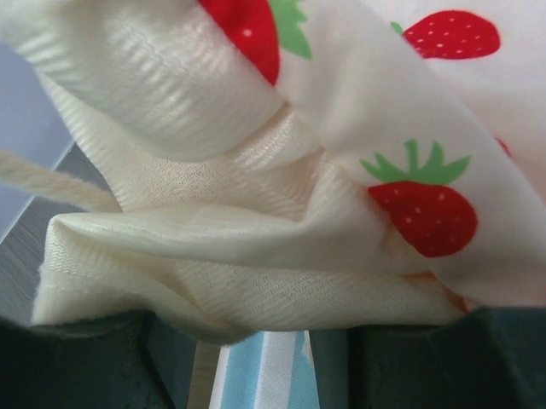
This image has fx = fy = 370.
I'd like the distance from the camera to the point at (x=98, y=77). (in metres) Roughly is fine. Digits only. 0.06
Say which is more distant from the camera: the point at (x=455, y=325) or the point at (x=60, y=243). point at (x=60, y=243)
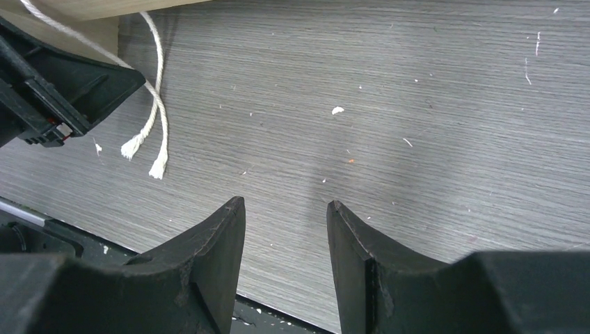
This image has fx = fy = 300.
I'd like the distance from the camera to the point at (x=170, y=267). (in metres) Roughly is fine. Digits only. 0.07
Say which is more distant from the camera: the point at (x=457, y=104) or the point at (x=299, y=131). point at (x=299, y=131)
